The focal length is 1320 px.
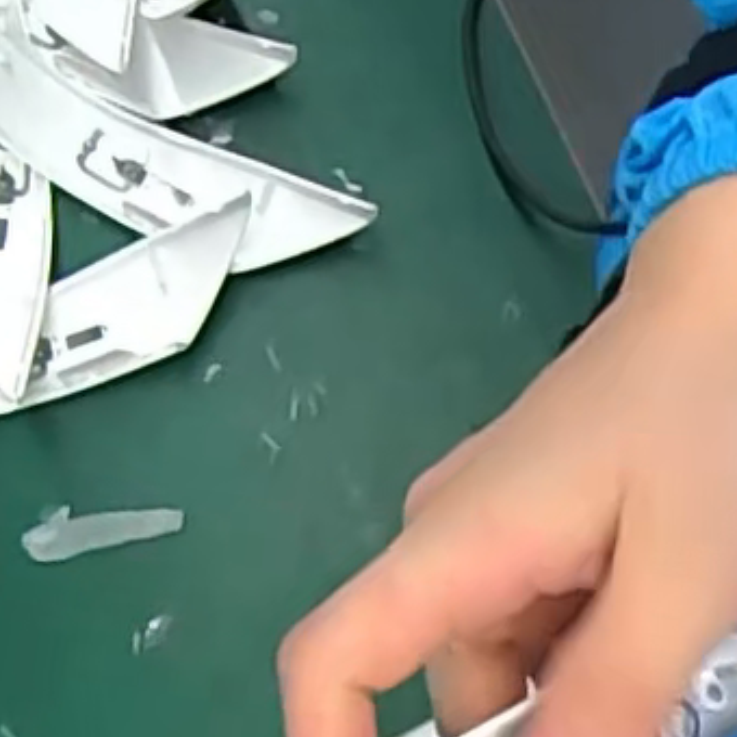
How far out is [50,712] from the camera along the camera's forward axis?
21.00 inches

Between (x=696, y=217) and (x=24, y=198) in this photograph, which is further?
(x=24, y=198)

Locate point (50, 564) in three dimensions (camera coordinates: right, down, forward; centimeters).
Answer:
(-13.1, 8.1, 54.3)

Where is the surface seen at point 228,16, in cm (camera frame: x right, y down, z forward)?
(-6.5, -16.3, 60.3)

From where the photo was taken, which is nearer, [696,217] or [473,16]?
[696,217]

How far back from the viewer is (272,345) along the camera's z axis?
1.851ft

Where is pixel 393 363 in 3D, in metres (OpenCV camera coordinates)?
(0.011, -0.002, 0.563)

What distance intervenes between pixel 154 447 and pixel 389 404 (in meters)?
0.10

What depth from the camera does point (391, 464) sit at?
561 millimetres

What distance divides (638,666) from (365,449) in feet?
1.08

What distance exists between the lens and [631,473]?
243 millimetres

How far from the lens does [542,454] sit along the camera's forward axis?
0.827 ft

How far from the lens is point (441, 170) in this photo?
0.58m

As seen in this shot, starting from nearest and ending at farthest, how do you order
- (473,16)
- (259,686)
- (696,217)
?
(696,217) → (259,686) → (473,16)

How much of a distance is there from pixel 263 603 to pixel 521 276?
178mm

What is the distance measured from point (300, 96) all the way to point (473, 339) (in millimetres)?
138

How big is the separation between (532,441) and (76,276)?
13.81 inches

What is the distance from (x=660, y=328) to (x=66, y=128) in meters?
0.38

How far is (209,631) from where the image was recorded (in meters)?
0.54

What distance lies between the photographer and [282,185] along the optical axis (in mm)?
566

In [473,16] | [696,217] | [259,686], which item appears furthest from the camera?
[473,16]

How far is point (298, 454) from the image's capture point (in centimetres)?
55.5

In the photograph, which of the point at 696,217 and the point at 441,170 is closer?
the point at 696,217
